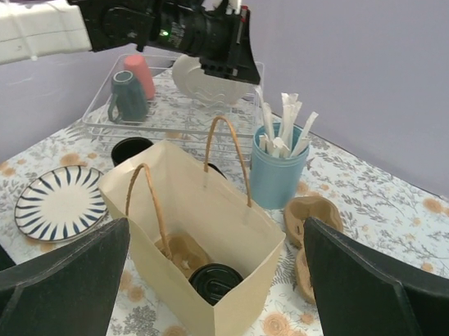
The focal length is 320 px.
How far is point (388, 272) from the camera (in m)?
0.08
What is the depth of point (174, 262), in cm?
61.7
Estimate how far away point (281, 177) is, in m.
0.62
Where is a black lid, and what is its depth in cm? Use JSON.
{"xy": [213, 280], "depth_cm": 46.9}
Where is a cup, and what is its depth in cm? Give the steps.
Location: (128, 98)
Opposite edges: (128, 71), (128, 121)
Span in the image = 121 - 71 = 50 px
Physical span ≈ 12.7 cm
Distance = focal length · physical span / span in the image = 320 · 12.7 / 50 = 81.3 cm
